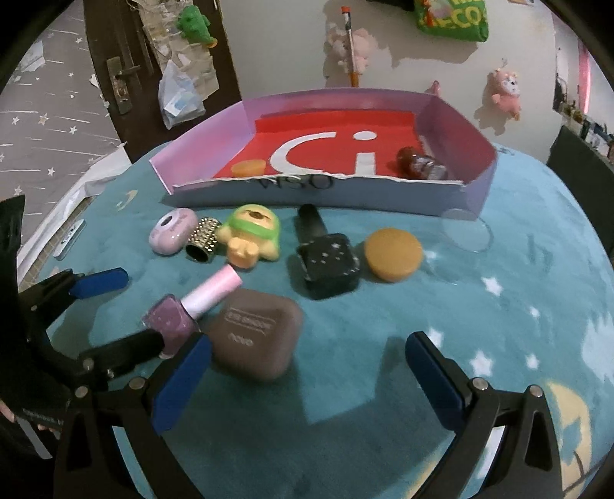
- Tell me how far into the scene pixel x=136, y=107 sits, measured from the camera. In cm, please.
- about 55.0 centimetres
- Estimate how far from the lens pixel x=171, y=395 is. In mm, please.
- about 65 millimetres
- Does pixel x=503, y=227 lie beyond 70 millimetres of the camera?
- yep
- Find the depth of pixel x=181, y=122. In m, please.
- about 0.745 metres
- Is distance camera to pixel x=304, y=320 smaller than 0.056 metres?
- nope
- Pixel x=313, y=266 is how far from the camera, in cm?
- about 13.4 centimetres
